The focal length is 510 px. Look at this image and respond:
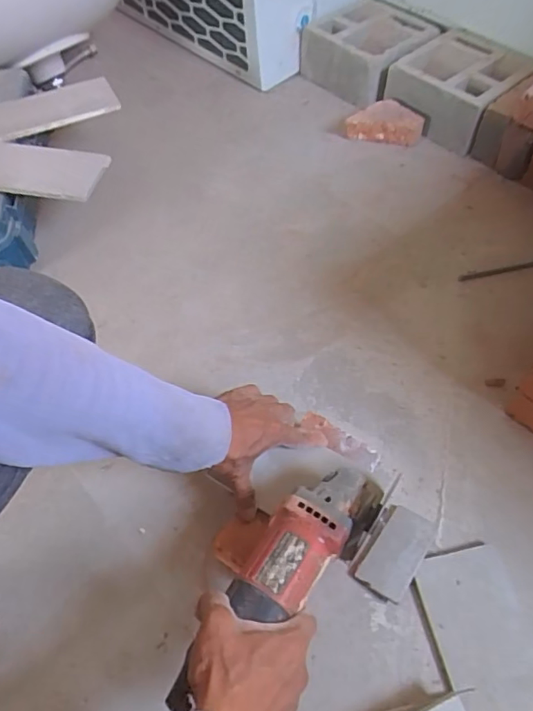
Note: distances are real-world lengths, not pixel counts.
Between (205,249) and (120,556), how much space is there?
0.474 metres

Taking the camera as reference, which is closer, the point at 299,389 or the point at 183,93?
the point at 299,389

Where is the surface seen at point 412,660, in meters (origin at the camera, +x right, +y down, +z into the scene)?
(0.142, 0.297, 0.502)

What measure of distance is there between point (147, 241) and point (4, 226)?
208 mm

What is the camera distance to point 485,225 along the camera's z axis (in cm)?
83.9

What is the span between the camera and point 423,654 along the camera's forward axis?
0.504m

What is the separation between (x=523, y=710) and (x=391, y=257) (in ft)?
1.874

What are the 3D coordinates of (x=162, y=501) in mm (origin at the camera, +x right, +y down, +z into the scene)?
(-121, 169, 597)

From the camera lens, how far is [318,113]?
3.289 feet

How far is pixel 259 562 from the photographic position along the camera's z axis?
435 millimetres

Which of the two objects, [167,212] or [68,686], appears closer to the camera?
[68,686]

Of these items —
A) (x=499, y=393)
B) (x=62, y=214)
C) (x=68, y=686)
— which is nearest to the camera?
(x=68, y=686)

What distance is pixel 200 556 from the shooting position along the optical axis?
56.1 cm

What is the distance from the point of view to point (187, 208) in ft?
2.926

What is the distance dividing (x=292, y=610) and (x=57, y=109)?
79.1 cm

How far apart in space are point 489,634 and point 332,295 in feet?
1.500

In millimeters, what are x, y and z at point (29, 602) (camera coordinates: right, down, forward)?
(-249, 259, 541)

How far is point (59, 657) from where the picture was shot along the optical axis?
0.514m

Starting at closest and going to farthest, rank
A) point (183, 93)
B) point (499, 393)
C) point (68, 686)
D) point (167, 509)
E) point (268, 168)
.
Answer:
point (68, 686)
point (167, 509)
point (499, 393)
point (268, 168)
point (183, 93)

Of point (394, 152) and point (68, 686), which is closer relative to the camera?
point (68, 686)

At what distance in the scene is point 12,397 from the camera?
318 mm

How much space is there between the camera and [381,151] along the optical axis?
947 millimetres

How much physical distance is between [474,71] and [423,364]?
2.004ft
